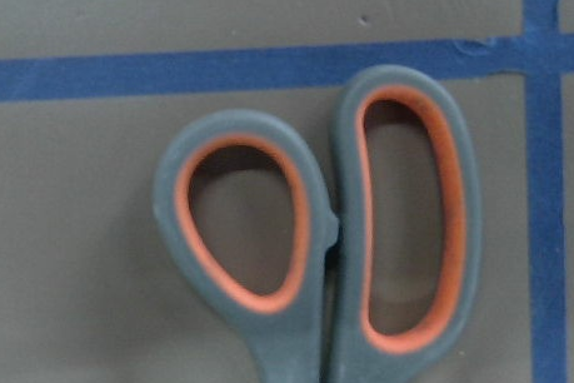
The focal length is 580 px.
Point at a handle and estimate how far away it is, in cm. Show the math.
Pixel: (373, 363)
Endpoints: (339, 280), (476, 284)
Span in the image = √((476 - 339)² + (284 - 280)²) = 137 px
Physical span ≈ 3.6 cm
Distance from the camera = focal length × physical span / span in the image = 580 × 3.6 / 137 = 15.2 cm
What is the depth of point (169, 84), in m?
0.143
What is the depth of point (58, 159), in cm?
14.3
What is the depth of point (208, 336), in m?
0.150
